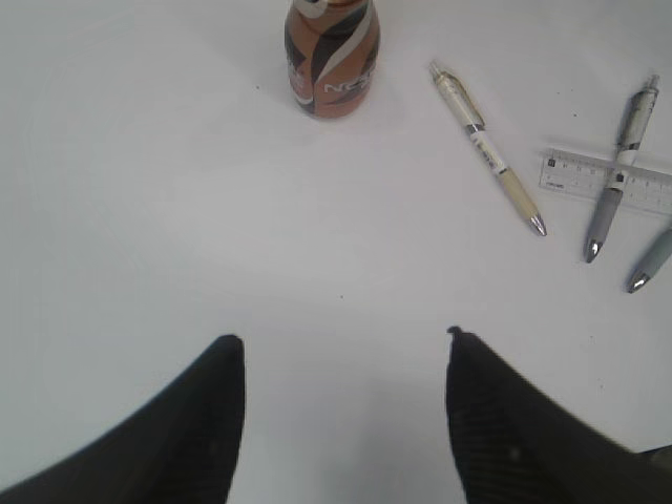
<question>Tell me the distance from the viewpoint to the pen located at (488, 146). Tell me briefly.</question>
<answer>Somewhere near 369 mm.</answer>
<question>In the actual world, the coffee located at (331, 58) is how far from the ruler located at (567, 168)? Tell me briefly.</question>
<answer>I'd say 200 mm.</answer>
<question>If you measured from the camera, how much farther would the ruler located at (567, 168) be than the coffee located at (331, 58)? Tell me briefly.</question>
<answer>The ruler located at (567, 168) is 92 mm farther back.</answer>
